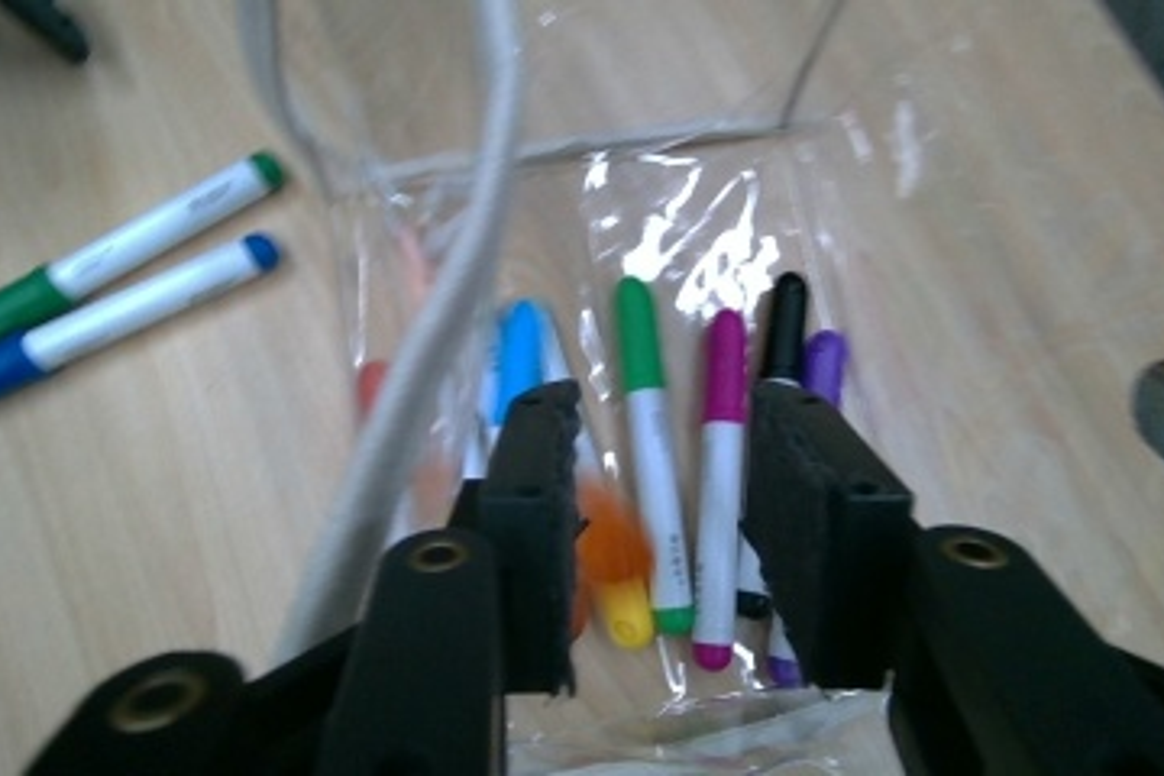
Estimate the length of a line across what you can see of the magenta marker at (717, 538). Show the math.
Real span: about 13.2 cm
Edges: (712, 670), (728, 312)
Span in the image = sqrt((728 - 712)^2 + (670 - 312)^2) = 358 px
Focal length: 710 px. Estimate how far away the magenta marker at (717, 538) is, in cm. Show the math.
Distance = focal length * real span / span in the image = 710 * 13.2 / 358 = 26.2 cm
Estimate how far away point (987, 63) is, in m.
0.33
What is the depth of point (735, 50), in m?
0.32
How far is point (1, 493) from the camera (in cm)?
24.7
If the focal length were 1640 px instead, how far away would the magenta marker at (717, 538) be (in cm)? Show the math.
Distance = focal length * real span / span in the image = 1640 * 13.2 / 358 = 60.5 cm
